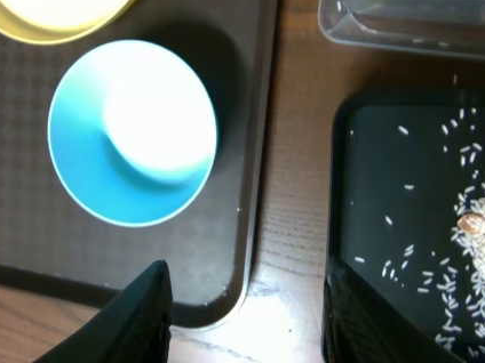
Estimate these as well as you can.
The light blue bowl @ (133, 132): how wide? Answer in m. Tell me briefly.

The light blue bowl @ (133, 132) measures 0.114 m across.

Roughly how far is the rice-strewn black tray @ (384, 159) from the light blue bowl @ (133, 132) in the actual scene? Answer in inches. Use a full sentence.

The distance of the rice-strewn black tray @ (384, 159) from the light blue bowl @ (133, 132) is about 7.3 in.

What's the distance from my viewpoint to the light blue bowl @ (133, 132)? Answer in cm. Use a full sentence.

From where the picture was taken, the light blue bowl @ (133, 132) is about 28.6 cm away.

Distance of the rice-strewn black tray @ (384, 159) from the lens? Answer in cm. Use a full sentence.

Seen from the camera, the rice-strewn black tray @ (384, 159) lies at a depth of 24.8 cm.

